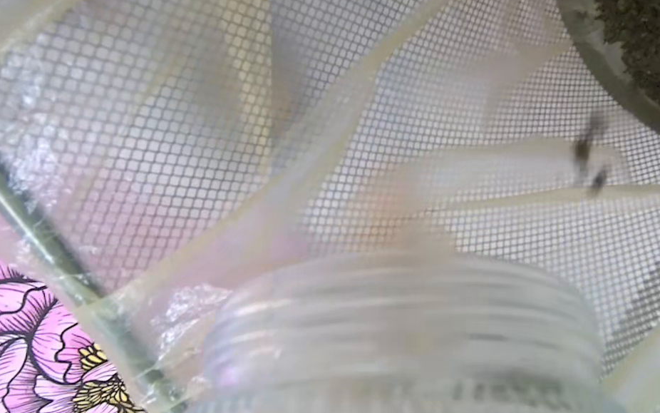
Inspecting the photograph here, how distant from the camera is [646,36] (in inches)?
9.17

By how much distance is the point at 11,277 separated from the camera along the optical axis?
35.3cm

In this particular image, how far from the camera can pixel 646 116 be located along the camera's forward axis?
24.7 cm

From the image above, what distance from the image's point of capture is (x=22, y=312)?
0.364 meters

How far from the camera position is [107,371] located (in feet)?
1.367
